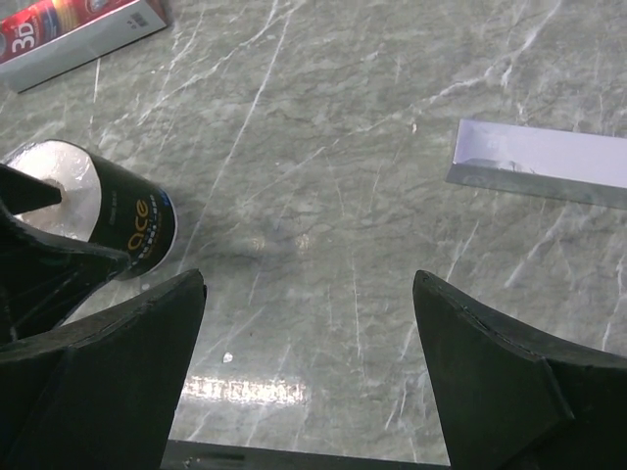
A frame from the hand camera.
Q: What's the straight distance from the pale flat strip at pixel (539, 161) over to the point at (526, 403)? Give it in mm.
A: About 259 millimeters.
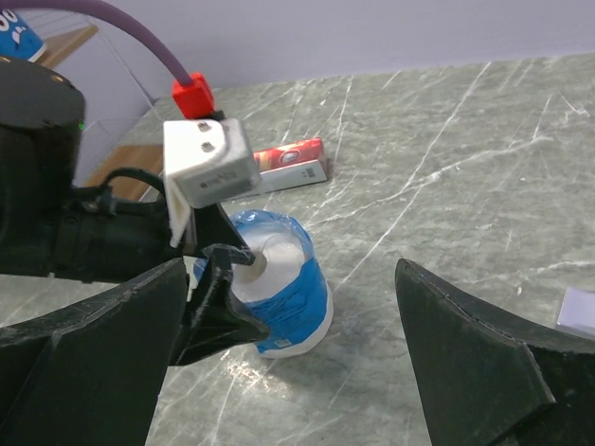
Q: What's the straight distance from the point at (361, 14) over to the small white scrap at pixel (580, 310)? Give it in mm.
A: About 566 millimeters.
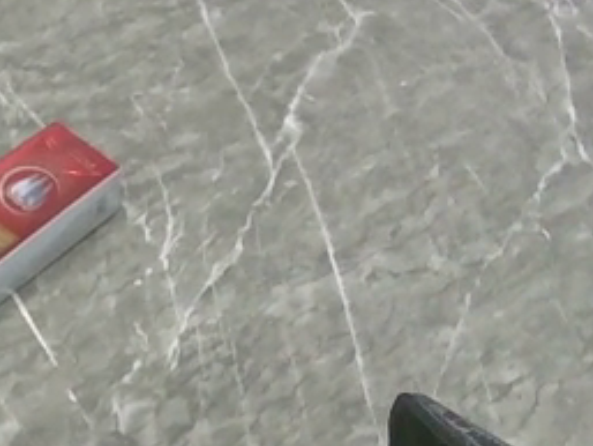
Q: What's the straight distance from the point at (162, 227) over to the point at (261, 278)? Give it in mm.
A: About 70 millimeters.
